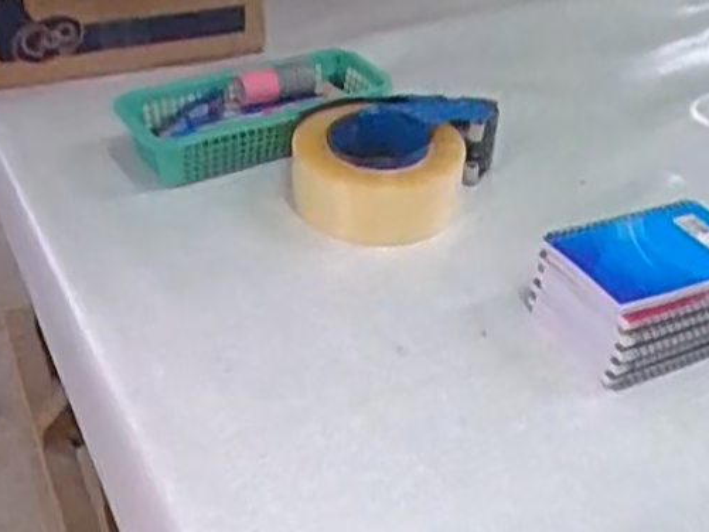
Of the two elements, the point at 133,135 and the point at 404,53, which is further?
the point at 404,53

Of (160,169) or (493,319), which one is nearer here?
(493,319)

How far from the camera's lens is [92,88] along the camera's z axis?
0.76 metres

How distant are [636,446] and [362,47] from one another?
466mm

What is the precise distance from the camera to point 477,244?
2.219 ft

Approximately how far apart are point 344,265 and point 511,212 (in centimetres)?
14.1

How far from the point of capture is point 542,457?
0.52 meters

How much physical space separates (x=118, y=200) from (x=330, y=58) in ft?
0.70

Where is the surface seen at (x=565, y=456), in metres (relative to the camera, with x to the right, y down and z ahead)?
(0.117, 0.106, 0.522)

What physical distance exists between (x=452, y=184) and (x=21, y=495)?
918 millimetres

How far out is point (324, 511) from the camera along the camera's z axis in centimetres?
48.2

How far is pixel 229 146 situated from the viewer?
67.2cm

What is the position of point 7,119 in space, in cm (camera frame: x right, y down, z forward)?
(-28.0, -11.8, 75.5)

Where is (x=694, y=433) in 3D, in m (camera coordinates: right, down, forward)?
(0.191, 0.094, 0.530)

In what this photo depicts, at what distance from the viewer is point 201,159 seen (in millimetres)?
676

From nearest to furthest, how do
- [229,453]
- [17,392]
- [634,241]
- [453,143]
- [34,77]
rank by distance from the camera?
1. [229,453]
2. [634,241]
3. [453,143]
4. [34,77]
5. [17,392]

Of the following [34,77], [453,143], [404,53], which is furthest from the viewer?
[404,53]

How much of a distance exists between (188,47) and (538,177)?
1.009 ft

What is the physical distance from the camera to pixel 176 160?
26.49 inches

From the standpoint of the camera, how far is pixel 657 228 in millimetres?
599

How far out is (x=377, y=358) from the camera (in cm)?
57.2

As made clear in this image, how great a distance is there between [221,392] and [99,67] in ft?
1.14

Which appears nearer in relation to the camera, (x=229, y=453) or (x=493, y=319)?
(x=229, y=453)
